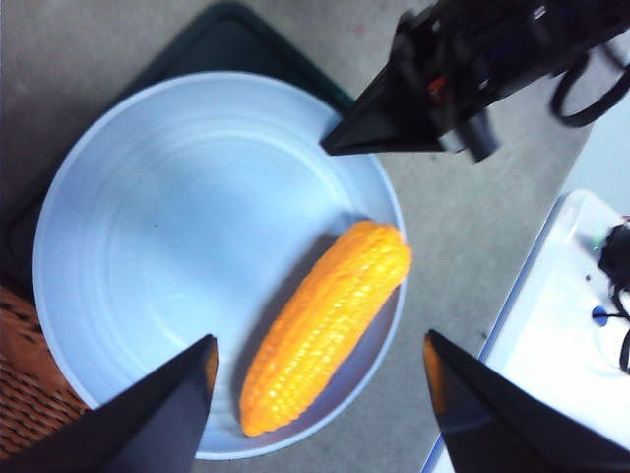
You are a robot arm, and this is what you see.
[request] Under 10 centimetres from my fingertips to the plate @ (200, 199)?
[reply] No
